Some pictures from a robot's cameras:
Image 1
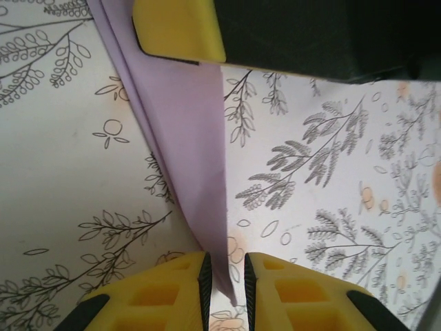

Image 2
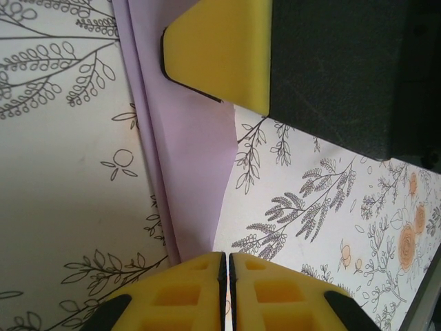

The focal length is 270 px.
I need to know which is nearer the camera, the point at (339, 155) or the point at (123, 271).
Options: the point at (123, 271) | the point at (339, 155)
the point at (123, 271)
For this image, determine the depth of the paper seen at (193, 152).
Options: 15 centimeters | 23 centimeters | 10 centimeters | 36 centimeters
10 centimeters
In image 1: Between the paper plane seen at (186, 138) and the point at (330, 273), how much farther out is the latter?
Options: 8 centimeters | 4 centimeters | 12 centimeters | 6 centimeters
4 centimeters
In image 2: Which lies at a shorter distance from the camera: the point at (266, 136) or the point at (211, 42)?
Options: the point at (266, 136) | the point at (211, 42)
the point at (211, 42)
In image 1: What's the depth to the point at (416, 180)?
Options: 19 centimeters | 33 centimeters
19 centimeters
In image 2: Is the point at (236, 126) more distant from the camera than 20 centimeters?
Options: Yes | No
No
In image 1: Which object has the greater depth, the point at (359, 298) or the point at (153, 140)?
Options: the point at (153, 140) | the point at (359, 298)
the point at (153, 140)
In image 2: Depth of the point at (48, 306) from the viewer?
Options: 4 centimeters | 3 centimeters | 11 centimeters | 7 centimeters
7 centimeters
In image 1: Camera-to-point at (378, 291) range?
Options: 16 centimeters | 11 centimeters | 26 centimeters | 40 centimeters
16 centimeters
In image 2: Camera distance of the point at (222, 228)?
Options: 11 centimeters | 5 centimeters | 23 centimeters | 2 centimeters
11 centimeters
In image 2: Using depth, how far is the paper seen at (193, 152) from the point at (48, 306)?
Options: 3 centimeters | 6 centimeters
6 centimeters
